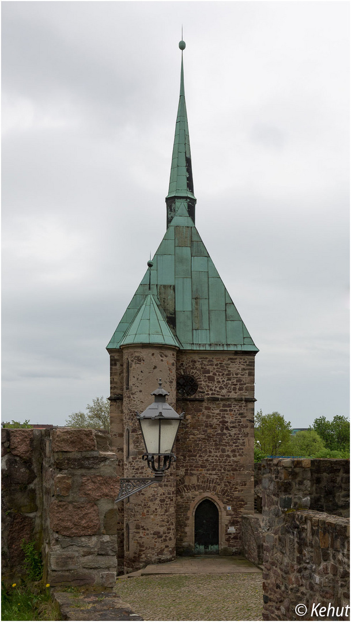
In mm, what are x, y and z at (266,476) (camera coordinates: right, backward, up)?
(1338, -8672, -2427)

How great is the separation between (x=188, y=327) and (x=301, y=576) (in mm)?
15190

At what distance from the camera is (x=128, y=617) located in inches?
148

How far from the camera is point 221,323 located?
22266 millimetres

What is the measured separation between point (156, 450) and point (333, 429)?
6738 cm

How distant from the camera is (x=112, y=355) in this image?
21531 mm

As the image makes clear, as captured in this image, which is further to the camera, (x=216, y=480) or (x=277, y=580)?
(x=216, y=480)

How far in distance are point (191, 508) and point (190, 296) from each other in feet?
25.3

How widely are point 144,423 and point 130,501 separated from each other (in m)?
13.3

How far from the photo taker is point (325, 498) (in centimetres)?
811

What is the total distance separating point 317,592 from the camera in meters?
6.46

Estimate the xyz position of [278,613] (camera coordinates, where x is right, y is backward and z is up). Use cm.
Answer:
(137, -787, -403)

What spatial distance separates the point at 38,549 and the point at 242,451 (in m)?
16.9

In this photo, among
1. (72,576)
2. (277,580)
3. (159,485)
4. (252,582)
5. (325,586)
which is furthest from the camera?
(159,485)

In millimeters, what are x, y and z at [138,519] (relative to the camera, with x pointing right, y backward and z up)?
(-1174, -18781, -6631)

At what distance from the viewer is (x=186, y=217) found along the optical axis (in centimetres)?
2408

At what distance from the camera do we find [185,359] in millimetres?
21312

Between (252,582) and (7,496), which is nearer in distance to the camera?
(7,496)

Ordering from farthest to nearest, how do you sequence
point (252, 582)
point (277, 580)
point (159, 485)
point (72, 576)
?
point (159, 485) > point (252, 582) > point (277, 580) > point (72, 576)

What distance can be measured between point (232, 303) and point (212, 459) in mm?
5998

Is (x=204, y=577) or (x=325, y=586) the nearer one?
(x=325, y=586)

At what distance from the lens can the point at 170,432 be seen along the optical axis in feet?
21.7

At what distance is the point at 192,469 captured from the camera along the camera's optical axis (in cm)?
2066
